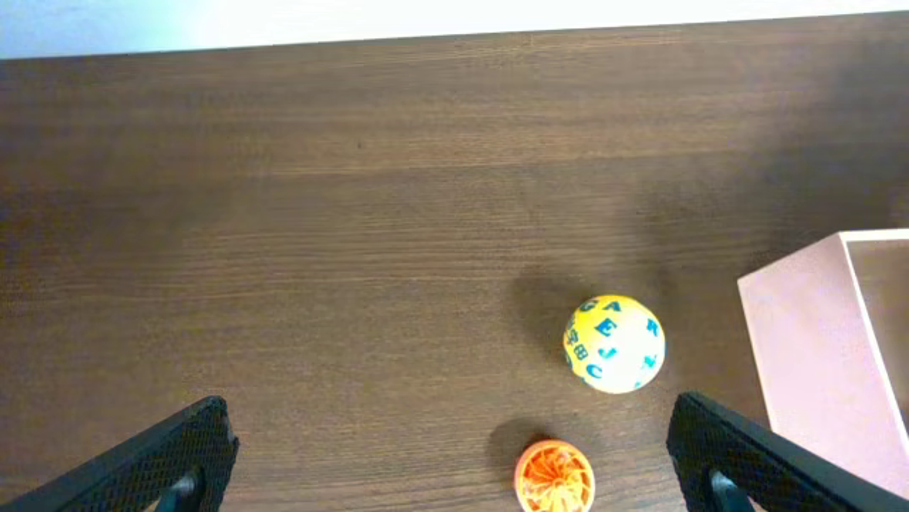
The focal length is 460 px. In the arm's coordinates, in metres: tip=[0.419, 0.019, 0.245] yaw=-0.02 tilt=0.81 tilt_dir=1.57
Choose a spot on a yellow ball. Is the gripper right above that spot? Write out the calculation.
Yellow ball: pixel (614, 340)
Spot straight below the gripper: (462, 426)
Gap right in the image ≈ 0.097 m
Gap up in the image ≈ 0.051 m
Image right, in the arm's axes = (cos(yaw), sin(yaw)) = (cos(-0.02), sin(-0.02)) = (1.000, -0.020)
Image up, in the arm's axes = (-sin(yaw), cos(yaw)) = (0.020, 1.000)
Move = gap right * image right + gap up * image up = 0.097 * (1.000, -0.020) + 0.051 * (0.020, 1.000) = (0.098, 0.049) m
New position = tip + move = (0.419, 0.019) + (0.098, 0.049) = (0.517, 0.068) m
Distance to move = sqrt(0.098^2 + 0.049^2) = 0.110 m
Lined up (within 0.02 m)? 0.110 >= 0.02, so no
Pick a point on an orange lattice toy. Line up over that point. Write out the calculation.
Orange lattice toy: pixel (554, 474)
Spot straight below the gripper: (462, 426)
Gap right in the image ≈ 0.061 m
Gap up in the image ≈ -0.030 m
Image right, in the arm's axes = (cos(yaw), sin(yaw)) = (cos(-0.02), sin(-0.02)) = (1.000, -0.020)
Image up, in the arm's axes = (-sin(yaw), cos(yaw)) = (0.020, 1.000)
Move = gap right * image right + gap up * image up = 0.061 * (1.000, -0.020) + (-0.030) * (0.020, 1.000) = (0.060, -0.031) m
New position = tip + move = (0.419, 0.019) + (0.060, -0.031) = (0.479, -0.012) m
Distance to move = sqrt(0.060^2 + (-0.031)^2) = 0.068 m
Already lined up (within 0.02 m)? 0.068 >= 0.02, so no
